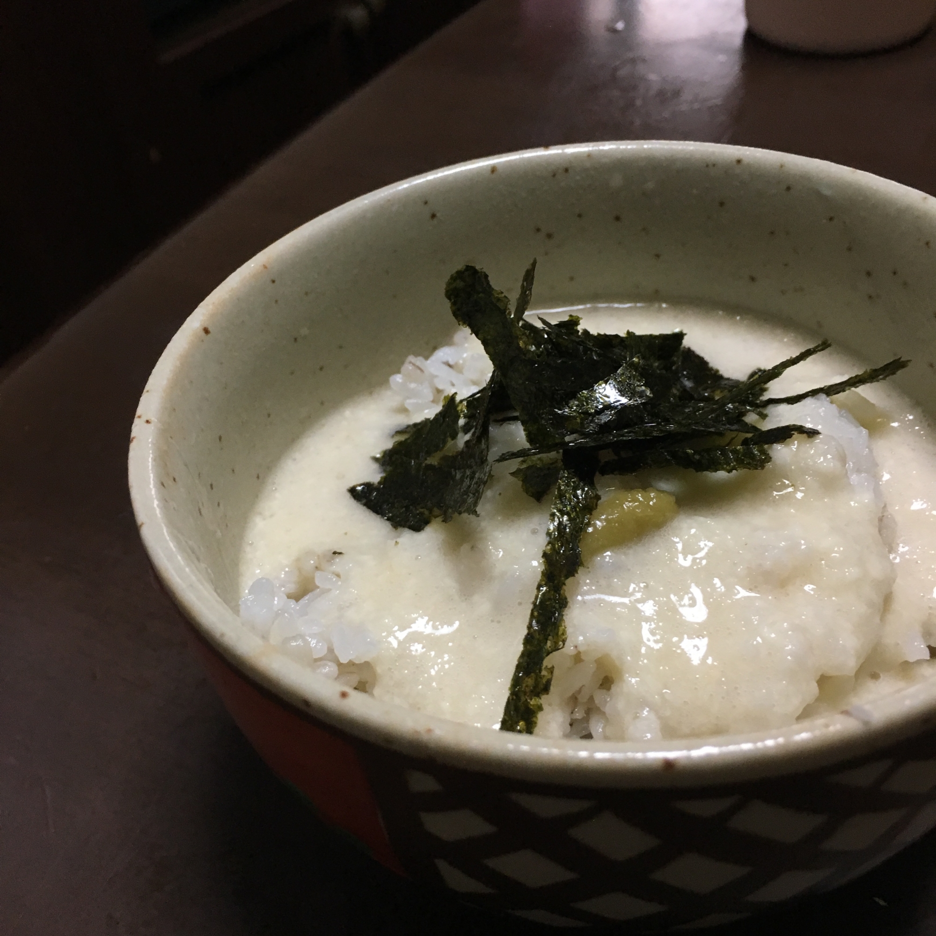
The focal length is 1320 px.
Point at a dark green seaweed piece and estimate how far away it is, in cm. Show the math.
Location: (551, 593)
Opposite edges: (517, 730), (587, 457)
Size in pixels = sqrt((587 - 517)^2 + (730 - 457)^2) = 282 px
Real size ≈ 3.6 cm
Distance from the camera = focal length * real size / size in pixels = 1320 * 3.6 / 282 = 16.9 cm
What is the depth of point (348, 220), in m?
0.211
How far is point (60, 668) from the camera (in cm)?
20.3
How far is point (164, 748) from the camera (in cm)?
18.9
